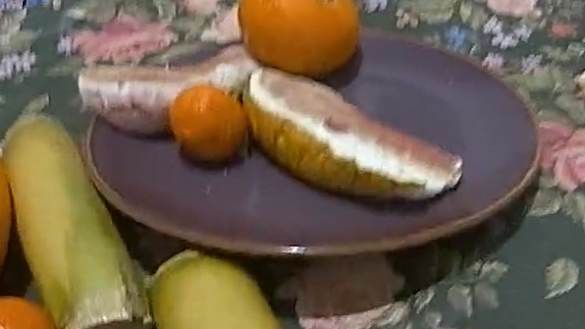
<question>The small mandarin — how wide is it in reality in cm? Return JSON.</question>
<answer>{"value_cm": 3.4}</answer>
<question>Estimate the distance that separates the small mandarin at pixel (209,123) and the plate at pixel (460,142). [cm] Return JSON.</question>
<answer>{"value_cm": 10.6}</answer>
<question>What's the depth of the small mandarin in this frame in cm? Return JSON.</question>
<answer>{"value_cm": 23.9}</answer>
